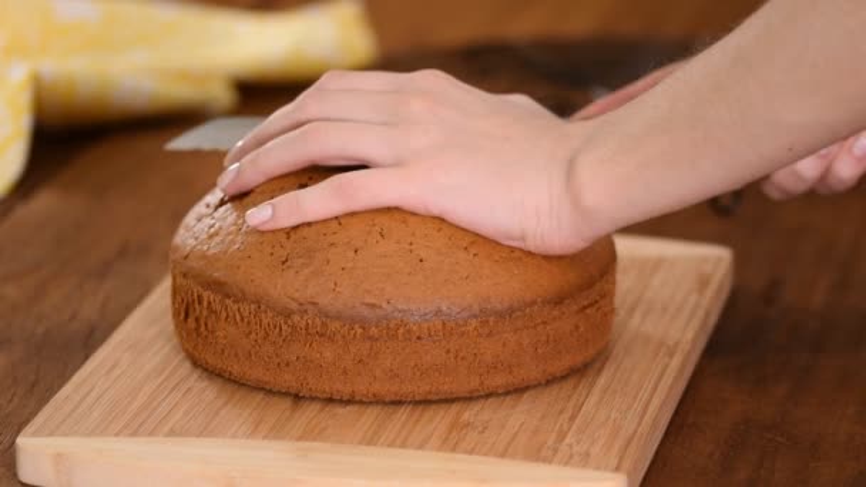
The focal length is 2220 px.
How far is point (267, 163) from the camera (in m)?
1.115
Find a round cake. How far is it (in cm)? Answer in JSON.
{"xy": [381, 305], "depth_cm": 107.4}
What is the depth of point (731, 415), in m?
1.141
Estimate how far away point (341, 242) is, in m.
1.086
